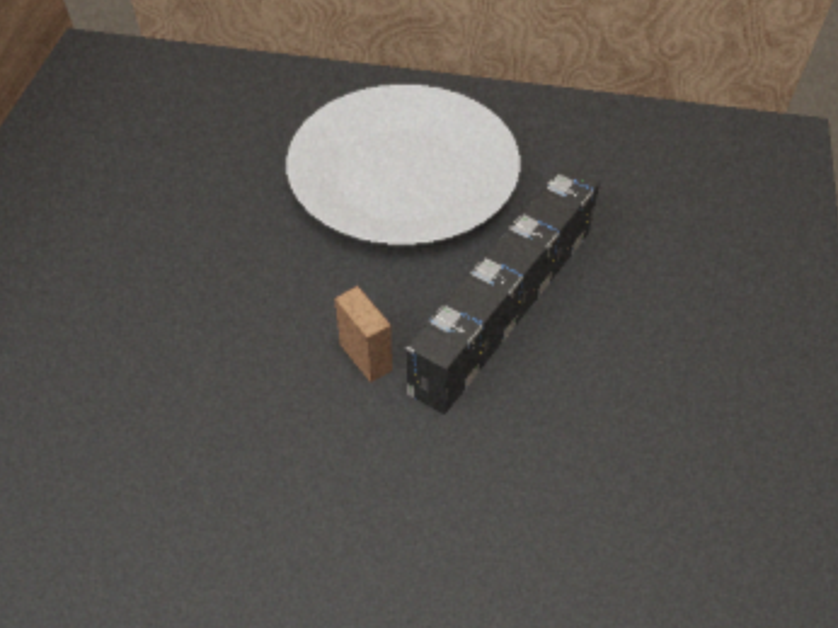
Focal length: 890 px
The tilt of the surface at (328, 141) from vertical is 67 deg.
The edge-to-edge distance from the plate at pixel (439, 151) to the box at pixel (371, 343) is 0.088 meters.
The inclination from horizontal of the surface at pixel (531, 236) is 1 deg.
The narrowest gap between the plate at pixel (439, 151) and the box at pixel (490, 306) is 0.039 meters.
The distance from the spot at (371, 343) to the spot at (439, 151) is 0.289 meters.
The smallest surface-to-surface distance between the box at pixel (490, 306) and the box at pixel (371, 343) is 0.024 meters.
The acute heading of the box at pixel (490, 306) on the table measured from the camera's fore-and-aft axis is 34 deg.
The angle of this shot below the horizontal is 51 deg.
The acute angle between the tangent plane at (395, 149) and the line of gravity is 90 deg.
